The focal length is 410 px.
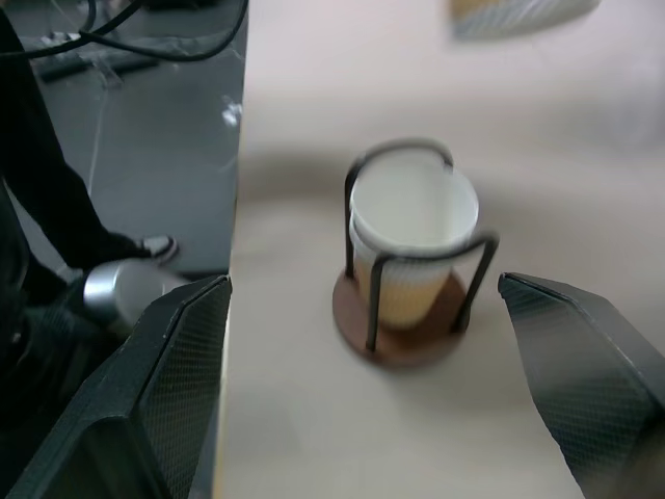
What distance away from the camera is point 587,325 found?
0.234ft

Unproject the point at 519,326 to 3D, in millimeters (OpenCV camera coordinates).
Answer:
(44, 19, 96)

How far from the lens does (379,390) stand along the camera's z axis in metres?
0.281

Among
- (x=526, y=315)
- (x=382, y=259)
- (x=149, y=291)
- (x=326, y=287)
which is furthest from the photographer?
(x=149, y=291)

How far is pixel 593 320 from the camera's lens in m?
0.071

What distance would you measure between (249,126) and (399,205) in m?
0.293

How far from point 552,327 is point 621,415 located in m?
0.021

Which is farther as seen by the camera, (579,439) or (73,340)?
(73,340)

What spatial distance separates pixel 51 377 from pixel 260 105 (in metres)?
0.362

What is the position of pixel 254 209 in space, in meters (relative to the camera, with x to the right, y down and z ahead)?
(-0.070, -0.036, 0.387)

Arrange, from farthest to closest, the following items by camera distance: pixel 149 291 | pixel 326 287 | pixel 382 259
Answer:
pixel 149 291, pixel 326 287, pixel 382 259

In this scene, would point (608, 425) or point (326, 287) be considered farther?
point (326, 287)

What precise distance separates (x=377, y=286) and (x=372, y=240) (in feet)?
0.106

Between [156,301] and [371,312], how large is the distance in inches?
7.63

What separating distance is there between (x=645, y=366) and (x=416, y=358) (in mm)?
233

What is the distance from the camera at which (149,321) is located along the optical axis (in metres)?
0.073

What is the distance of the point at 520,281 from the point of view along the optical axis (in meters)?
0.096

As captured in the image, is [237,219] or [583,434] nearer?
[583,434]

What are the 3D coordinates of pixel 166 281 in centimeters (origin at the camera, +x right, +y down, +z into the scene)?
(-19.2, 4.0, 48.6)

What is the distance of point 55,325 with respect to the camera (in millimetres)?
402

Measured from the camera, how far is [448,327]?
299mm

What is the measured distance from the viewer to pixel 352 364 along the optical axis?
293 mm

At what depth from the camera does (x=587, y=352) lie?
71 millimetres
